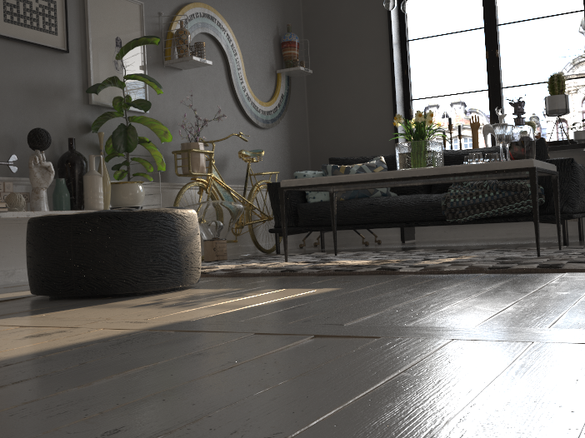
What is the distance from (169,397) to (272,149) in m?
5.82

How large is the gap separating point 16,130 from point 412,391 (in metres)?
3.66

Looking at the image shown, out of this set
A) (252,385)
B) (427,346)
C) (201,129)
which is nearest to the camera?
(252,385)

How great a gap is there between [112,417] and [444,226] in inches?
252

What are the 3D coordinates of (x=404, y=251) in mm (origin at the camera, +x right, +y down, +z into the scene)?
(762, 217, 5040)

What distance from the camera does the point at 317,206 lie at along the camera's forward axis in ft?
18.5

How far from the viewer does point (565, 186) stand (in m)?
4.83

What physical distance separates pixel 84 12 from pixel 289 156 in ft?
9.36

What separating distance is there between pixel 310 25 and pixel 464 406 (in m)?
6.87

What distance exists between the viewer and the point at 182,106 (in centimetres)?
565

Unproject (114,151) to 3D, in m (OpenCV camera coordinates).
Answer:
(-1.18, -0.45, 4.87)

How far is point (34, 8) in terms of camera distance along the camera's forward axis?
171 inches

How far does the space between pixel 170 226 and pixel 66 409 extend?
6.21 feet

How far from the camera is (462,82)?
37843 mm

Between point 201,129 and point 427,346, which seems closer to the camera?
point 427,346

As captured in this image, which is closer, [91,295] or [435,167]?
[91,295]

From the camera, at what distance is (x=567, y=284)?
250cm

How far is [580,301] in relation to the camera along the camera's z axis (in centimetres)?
202

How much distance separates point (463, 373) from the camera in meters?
1.21

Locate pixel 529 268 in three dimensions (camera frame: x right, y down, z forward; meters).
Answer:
(0.97, 0.20, 3.05)

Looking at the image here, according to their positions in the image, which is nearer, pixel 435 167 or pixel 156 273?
pixel 156 273

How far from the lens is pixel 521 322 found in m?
1.70

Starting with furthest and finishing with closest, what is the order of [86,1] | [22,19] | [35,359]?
1. [86,1]
2. [22,19]
3. [35,359]
